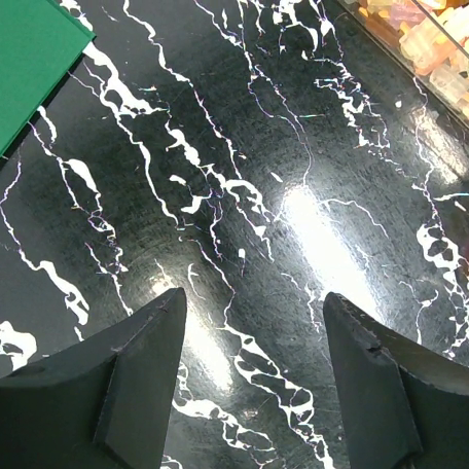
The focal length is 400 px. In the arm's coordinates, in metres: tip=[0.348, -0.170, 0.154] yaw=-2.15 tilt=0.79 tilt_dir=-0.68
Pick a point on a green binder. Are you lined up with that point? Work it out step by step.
Green binder: pixel (2, 53)
Where the gripper would land, going straight down: (237, 261)
Error right in the picture ~ -0.151 m
Error up in the picture ~ 0.134 m
Picture right, in the arm's axes = (cos(yaw), sin(yaw)) = (cos(-2.15), sin(-2.15)) = (-0.547, -0.837)
Picture up, in the arm's axes = (-sin(yaw), cos(yaw)) = (0.837, -0.547)
Move = error right * picture right + error up * picture up = -0.151 * (-0.547, -0.837) + 0.134 * (0.837, -0.547) = (0.195, 0.053) m
Target = tip + move = (0.348, -0.170) + (0.195, 0.053) = (0.543, -0.117) m
Length of the move = sqrt(0.195**2 + 0.053**2) = 0.202 m
Lined up (within 0.02 m)? 0.202 >= 0.02, so no
